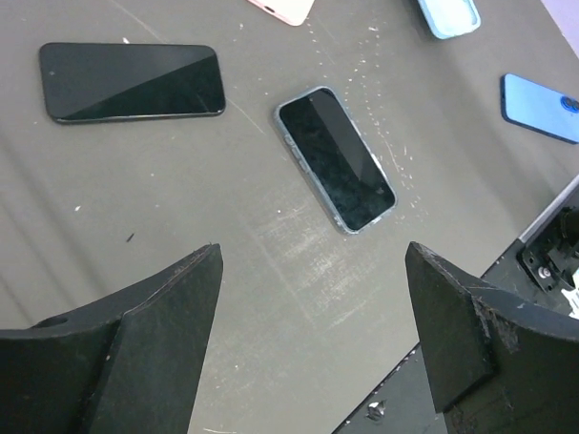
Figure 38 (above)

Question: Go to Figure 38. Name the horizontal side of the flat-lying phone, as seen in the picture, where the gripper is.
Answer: right

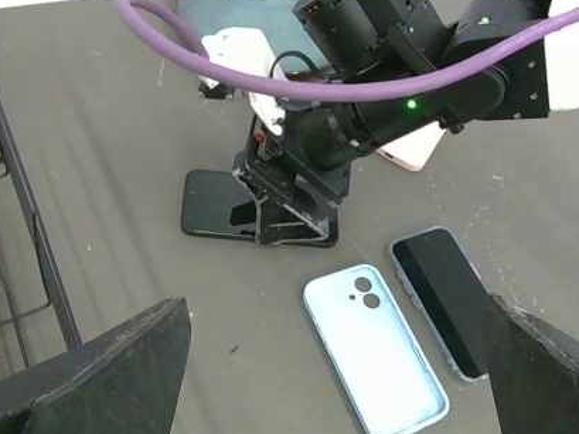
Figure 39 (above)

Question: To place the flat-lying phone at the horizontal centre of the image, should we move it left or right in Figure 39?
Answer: left

